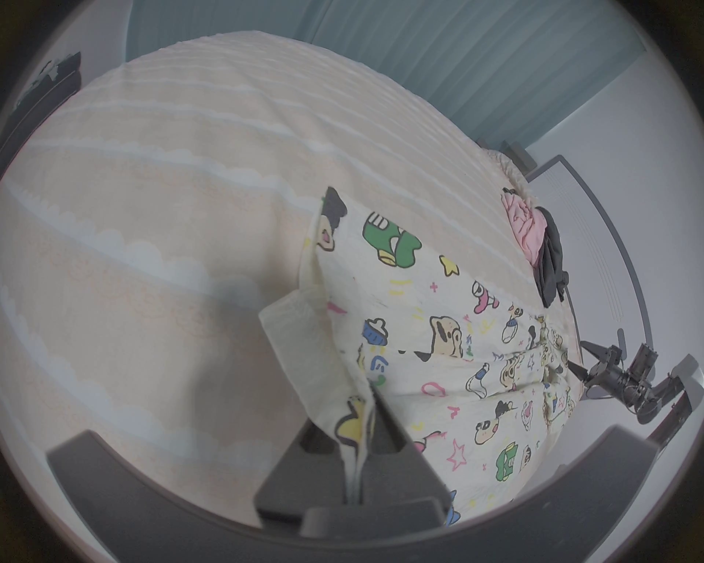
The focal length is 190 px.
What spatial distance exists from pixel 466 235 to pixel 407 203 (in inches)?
4.19

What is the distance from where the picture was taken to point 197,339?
0.237ft

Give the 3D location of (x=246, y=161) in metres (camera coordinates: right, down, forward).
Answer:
(-0.080, -0.091, 0.117)

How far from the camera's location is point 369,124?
234mm

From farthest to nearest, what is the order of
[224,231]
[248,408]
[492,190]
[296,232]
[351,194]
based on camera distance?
[492,190] → [351,194] → [296,232] → [224,231] → [248,408]

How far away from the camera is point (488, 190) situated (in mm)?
426

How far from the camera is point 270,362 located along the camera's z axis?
3.27 inches

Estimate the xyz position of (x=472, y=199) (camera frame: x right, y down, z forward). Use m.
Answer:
(0.227, -0.154, 0.306)

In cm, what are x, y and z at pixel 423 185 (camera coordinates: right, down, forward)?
(9.3, -12.5, 22.3)

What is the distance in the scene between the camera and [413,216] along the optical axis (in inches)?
7.18

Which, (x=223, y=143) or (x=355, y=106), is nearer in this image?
(x=223, y=143)

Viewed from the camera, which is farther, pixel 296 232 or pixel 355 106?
pixel 355 106

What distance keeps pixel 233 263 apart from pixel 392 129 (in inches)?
13.01

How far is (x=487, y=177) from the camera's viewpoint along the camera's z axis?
0.510m

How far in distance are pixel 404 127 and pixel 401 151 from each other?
13.6 cm

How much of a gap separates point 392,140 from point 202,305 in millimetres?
311

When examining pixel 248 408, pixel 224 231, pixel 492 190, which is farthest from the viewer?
pixel 492 190

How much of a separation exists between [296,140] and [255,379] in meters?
0.192

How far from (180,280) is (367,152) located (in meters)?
0.216

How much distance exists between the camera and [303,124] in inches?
6.42

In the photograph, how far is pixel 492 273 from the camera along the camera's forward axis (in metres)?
0.230

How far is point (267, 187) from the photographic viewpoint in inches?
4.64
